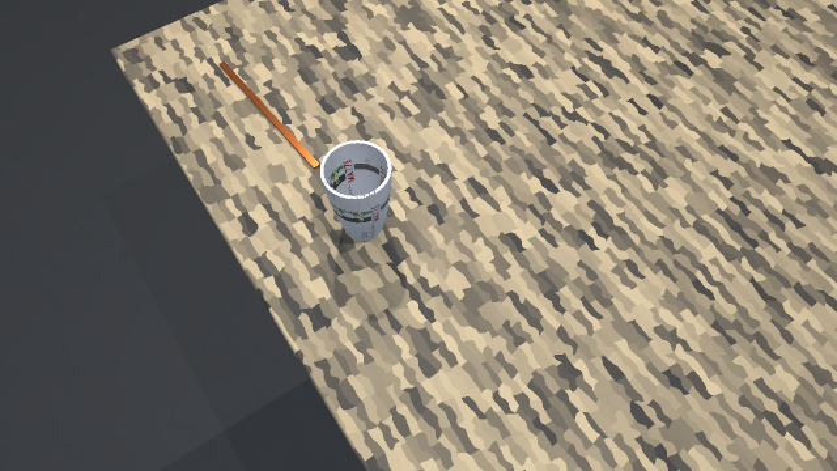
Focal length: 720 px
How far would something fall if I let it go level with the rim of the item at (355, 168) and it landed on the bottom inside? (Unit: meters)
0.119 meters
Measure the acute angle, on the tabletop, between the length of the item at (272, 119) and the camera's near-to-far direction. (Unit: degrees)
38 deg
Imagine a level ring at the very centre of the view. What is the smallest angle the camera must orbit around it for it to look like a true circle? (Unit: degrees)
30 deg
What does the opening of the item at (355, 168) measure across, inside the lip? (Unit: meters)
0.074 meters
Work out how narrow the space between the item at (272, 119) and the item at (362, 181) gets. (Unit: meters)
0.082 meters
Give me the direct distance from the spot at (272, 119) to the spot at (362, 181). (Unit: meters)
0.198 meters
